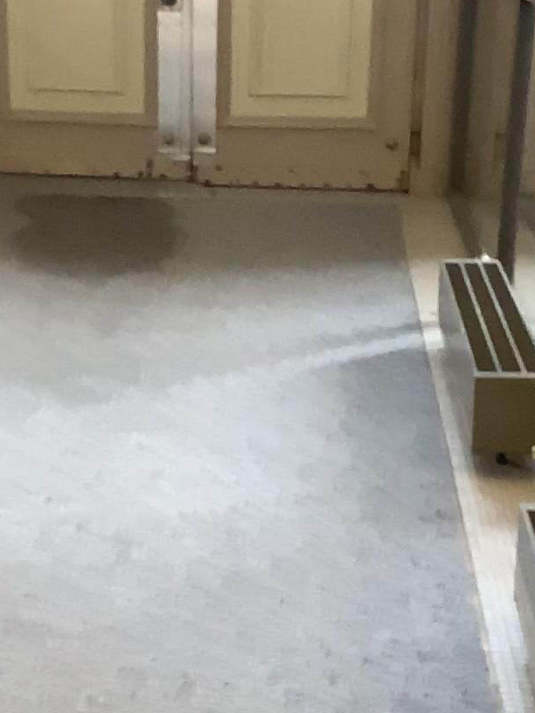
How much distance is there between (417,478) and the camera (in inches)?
143

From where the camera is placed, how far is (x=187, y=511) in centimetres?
340

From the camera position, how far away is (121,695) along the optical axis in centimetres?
263

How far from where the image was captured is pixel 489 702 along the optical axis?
2.64 metres

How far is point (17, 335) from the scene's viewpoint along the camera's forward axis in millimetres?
4627

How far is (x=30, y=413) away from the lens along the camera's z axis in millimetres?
3984

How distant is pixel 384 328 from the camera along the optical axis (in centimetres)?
479

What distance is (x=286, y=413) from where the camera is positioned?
403 centimetres
